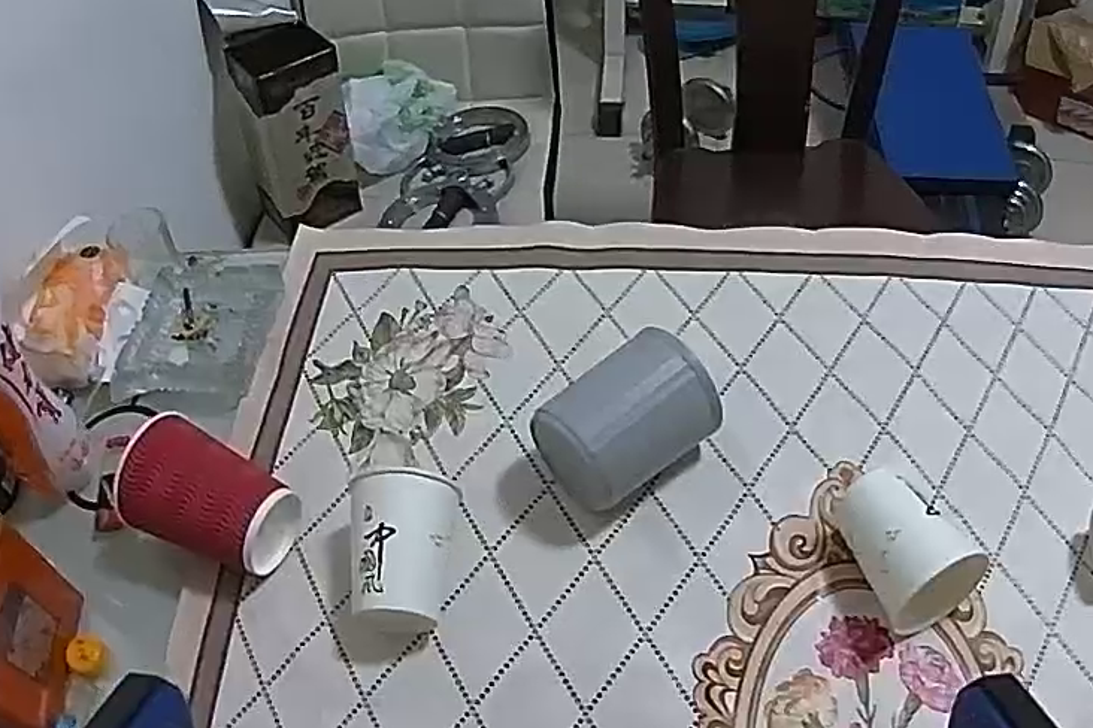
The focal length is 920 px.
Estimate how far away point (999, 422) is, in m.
0.621
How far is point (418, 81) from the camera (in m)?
1.301
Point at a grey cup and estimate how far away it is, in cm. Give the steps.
Pixel: (627, 416)
Edge pixels: (585, 373), (662, 475)
Size in pixels = √((662 − 585)² + (475 − 373)²) = 128 px
Actual size ≈ 8.1 cm
Depth = focal length × actual size / size in pixels = 920 × 8.1 / 128 = 58.2 cm
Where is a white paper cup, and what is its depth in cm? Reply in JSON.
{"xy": [911, 546], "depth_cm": 50.0}
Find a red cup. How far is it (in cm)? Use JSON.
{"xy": [202, 491], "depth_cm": 54.6}
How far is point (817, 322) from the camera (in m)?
0.688
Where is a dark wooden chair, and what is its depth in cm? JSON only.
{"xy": [769, 14], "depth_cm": 118.0}
